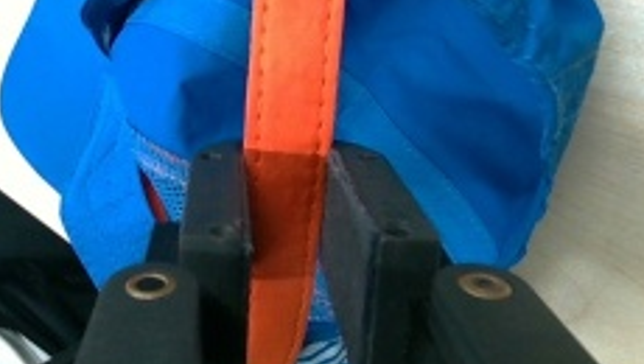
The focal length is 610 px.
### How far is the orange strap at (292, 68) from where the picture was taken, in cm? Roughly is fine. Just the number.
10

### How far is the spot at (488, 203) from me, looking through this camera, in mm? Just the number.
121

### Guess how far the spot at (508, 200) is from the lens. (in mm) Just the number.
119

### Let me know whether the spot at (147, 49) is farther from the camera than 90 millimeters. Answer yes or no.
yes

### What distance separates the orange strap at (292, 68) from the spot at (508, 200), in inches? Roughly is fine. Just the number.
2

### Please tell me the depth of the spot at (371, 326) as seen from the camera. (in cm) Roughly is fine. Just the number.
8

